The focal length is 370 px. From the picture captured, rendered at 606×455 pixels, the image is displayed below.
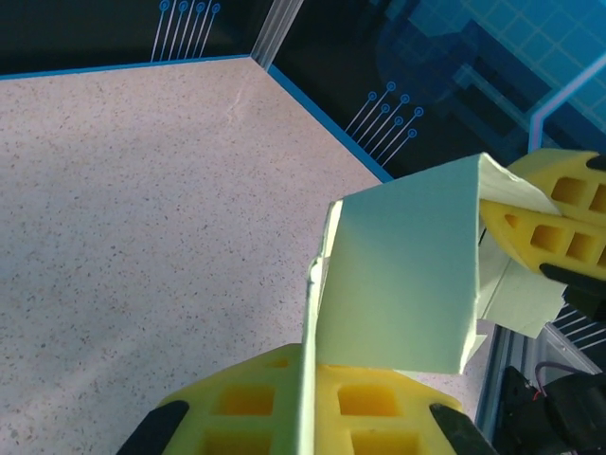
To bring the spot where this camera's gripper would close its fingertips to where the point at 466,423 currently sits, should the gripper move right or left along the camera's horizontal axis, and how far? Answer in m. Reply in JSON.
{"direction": "right", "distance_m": 0.024}

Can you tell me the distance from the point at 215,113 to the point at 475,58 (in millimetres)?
451

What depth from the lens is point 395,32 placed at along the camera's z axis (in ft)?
2.215

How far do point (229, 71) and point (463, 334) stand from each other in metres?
0.727

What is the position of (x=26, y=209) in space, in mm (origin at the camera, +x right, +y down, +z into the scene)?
(-268, -17, 354)

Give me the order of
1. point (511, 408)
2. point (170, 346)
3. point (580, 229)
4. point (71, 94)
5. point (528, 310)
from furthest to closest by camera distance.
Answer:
point (511, 408), point (71, 94), point (170, 346), point (528, 310), point (580, 229)

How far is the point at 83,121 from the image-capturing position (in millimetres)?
453

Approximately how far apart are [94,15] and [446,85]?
567mm

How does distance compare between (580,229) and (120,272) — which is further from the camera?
(120,272)

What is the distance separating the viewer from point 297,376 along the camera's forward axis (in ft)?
0.229

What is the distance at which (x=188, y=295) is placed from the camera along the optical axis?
15.20 inches

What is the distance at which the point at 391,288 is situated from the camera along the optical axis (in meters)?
0.075

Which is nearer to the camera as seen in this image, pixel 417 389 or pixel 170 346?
pixel 417 389

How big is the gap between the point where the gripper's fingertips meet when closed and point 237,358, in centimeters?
30.3

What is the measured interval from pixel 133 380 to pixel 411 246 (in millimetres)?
318

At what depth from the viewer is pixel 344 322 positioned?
7.8 centimetres

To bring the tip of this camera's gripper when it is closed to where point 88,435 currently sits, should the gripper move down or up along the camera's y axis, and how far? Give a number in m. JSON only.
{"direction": "down", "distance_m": 0.124}

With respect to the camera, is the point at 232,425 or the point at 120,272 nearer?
the point at 232,425

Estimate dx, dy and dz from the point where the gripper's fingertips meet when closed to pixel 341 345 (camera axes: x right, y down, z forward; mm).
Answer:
(7, -10, -17)

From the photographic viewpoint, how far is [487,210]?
155mm

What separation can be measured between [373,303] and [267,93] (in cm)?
70.8

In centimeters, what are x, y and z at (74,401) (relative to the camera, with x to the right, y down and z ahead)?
(-17.8, 13.6, 28.4)

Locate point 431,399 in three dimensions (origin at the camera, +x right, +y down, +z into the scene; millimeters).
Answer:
(22, 30, 63)

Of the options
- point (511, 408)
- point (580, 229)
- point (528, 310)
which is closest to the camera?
point (580, 229)

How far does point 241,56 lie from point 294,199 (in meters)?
0.385

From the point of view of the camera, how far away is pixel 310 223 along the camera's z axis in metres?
0.553

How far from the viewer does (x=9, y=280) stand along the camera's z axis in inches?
12.24
